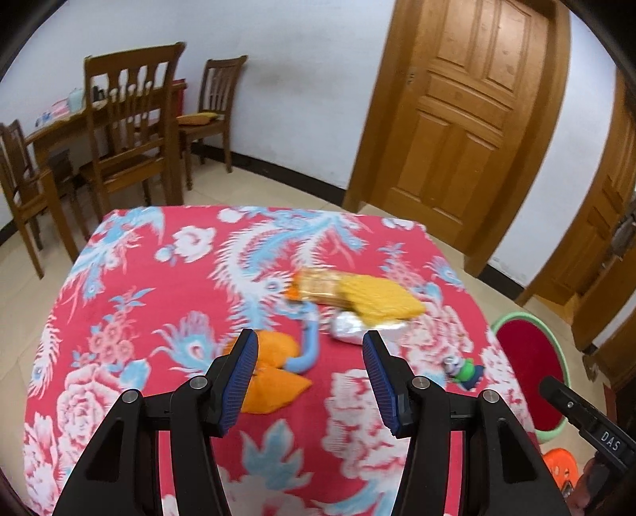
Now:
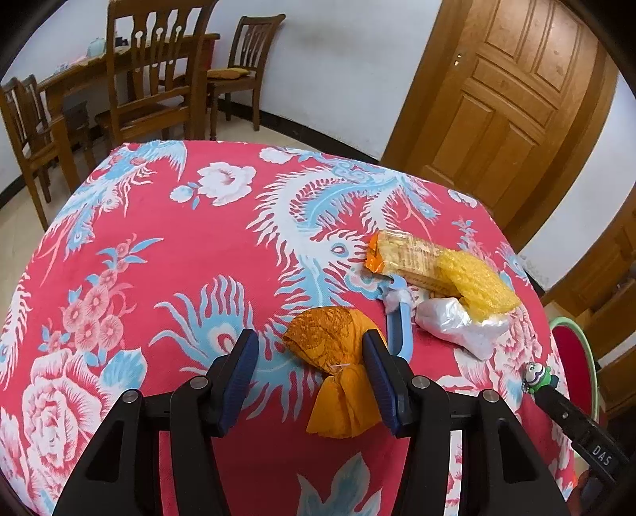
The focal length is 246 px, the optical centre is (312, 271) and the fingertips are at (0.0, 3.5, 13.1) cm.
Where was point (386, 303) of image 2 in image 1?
[301, 321]
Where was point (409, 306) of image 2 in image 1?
[317, 322]
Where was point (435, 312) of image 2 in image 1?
[334, 324]
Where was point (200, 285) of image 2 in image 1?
[180, 318]
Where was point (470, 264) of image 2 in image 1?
[366, 285]
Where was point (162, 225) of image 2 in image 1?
[152, 279]
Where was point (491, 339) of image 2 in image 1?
[393, 340]
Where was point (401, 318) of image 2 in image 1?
[309, 331]
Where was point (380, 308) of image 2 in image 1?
[298, 325]
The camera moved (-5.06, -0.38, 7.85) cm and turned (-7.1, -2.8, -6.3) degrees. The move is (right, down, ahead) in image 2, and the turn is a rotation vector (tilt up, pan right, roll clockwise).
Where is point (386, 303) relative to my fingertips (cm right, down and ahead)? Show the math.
Match in image 1: (301, 321)
Lens distortion: small
Without the rotation = (301, 321) rotated by (7.1, 2.8, 6.3) degrees = (309, 289)
Parallax in x = 309 - 386 = -77 px
Pixels from centre = 309 - 312 = -3 px
Depth = (focal length * move right - pixels from centre * move ahead) / parallax = (246 * (-5.06) - (-3) * 7.85) / (-77) = (-1244.76 - (-23.55)) / (-77) = -1221.21 / (-77) = 15.9 cm
Right of the camera: about 4.9 cm
Down from the camera: about 2.1 cm
From the fingertips = (right, down, depth) - fingertips = (4.9, 2.1, 15.9) - (0.0, 3.5, 13.1) = (4.9, -1.4, 2.8) cm
Between the fingers? no
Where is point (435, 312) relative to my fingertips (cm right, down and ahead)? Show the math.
Match in image 1: (334, 324)
Lens distortion: too large to triangulate
Depth: about 13.6 cm
Right of the camera: about 7.5 cm
Down from the camera: about 2.5 cm
From the fingertips = (right, down, depth) - fingertips = (7.5, 2.5, 13.6) - (0.0, 3.5, 13.1) = (7.5, -1.0, 0.5) cm
Between the fingers? no
